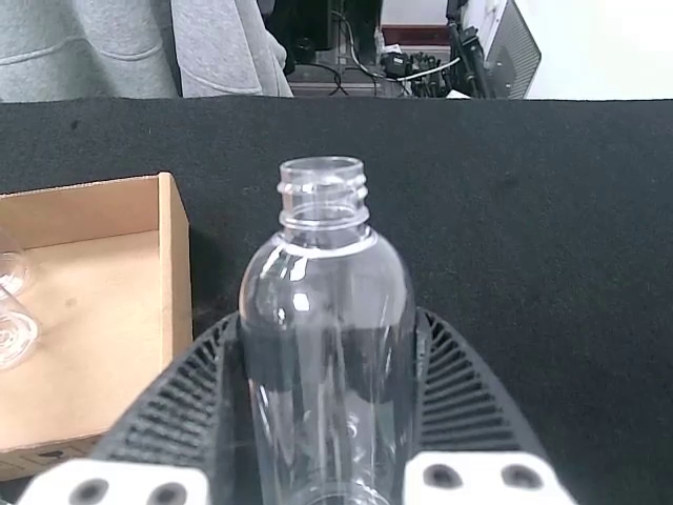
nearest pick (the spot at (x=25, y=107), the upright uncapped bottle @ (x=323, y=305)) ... the upright uncapped bottle @ (x=323, y=305)
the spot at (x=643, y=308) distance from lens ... 29.3 centimetres
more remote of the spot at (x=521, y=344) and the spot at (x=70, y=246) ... the spot at (x=70, y=246)
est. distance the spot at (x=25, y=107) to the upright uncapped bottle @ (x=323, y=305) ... 41.1 centimetres
